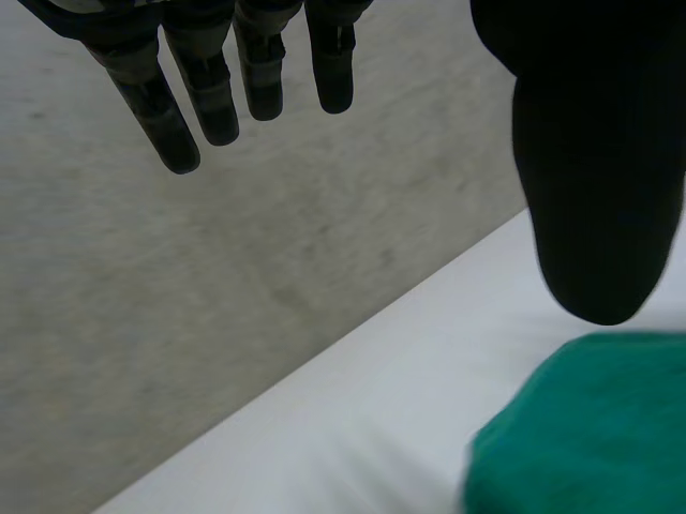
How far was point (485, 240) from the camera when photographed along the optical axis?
0.784m

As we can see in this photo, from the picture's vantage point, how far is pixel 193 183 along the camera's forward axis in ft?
2.017

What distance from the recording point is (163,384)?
1.952 ft

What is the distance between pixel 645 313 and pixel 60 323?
2.162 ft

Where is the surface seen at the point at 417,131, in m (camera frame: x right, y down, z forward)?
(0.131, -0.232, 0.753)

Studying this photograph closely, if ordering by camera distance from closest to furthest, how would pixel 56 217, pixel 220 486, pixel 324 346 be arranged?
pixel 220 486, pixel 56 217, pixel 324 346

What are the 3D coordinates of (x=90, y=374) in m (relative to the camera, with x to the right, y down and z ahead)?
(-0.342, 0.154, 0.563)

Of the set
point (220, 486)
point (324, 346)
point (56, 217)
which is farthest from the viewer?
point (324, 346)

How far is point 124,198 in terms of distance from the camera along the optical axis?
1.907ft

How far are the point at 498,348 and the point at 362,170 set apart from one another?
40.4 cm

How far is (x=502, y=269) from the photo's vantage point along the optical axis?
1.960 feet

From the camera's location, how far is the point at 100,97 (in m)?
0.572

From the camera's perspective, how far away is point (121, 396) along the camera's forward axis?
57.5cm

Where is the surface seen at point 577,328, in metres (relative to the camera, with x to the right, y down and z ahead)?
(0.208, 0.060, 0.373)

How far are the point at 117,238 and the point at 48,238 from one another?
81 mm

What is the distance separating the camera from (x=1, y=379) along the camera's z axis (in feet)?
1.730

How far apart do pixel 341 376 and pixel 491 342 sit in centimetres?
20.5

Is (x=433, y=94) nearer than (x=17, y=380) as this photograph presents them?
No

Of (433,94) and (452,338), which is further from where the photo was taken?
(433,94)

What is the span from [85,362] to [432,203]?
1.956 feet

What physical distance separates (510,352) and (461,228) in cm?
42.2

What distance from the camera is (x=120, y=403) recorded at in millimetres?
575

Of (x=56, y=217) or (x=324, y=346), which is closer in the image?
(x=56, y=217)
